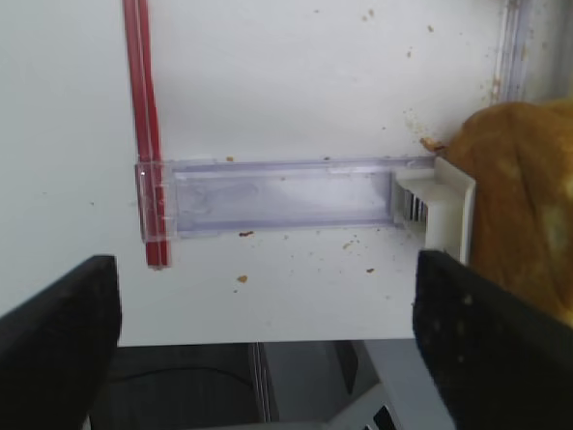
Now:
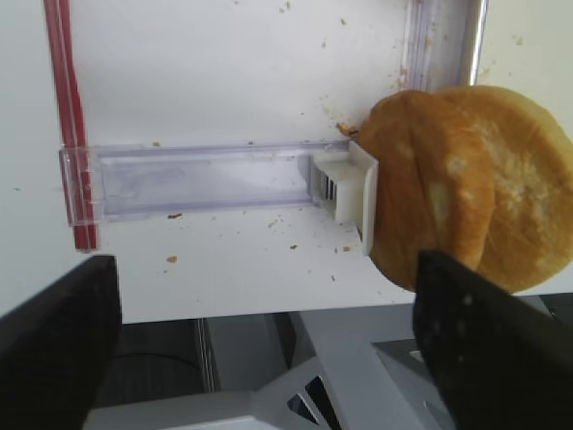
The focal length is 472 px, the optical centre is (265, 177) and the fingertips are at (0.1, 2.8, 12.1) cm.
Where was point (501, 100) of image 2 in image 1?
out of view
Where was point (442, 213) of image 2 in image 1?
[558, 240]
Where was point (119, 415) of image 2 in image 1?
out of view
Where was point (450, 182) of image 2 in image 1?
[569, 205]
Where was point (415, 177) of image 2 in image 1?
[522, 199]
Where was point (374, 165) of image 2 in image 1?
[472, 185]
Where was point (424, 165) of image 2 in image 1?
[534, 186]
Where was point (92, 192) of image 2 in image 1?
[165, 208]
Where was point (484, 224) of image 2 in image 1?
out of view
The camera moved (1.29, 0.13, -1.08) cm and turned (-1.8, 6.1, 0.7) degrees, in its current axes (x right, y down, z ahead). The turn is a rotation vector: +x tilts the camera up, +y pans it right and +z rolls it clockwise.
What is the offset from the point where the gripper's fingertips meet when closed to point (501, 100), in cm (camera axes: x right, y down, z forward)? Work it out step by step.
In image 1: out of view, so can't triangulate
Estimated depth: about 18.5 cm
Right of the camera: about 9.1 cm
Down from the camera: about -3.0 cm
Offset = (right, down, depth) - fingertips = (9.1, -3.0, 18.5) - (0.1, 2.8, 12.1) = (9.0, -5.8, 6.4) cm
Between the fingers? no
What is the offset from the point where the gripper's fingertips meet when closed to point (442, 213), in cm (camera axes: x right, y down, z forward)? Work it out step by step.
In image 1: (558, 240)
Lens distortion: small
Corrected for the turn = (558, 240) rotated by (1.8, -6.1, -0.7) degrees = (492, 219)
Parallax in x = 492 - 442 = 50 px
Pixels from centre = 492 - 265 = 227 px
Depth = (focal length * move right - pixels from centre * move ahead) / parallax = (472 * 1.29 - 227 * (-1.08)) / 50 = (608.88 - (-245.16)) / 50 = 854.04 / 50 = 17.1 cm
Right of the camera = (x - centre x) * depth / focal length = (442 - 265) * 17.1 / 472 = 6.4 cm
Down from the camera = (y - centre y) * depth / focal length = (213 - 177) * 17.1 / 472 = 1.3 cm
Offset = (right, down, depth) - fingertips = (6.4, 1.3, 17.1) - (0.1, 2.8, 12.1) = (6.3, -1.5, 5.0) cm
Between the fingers? no
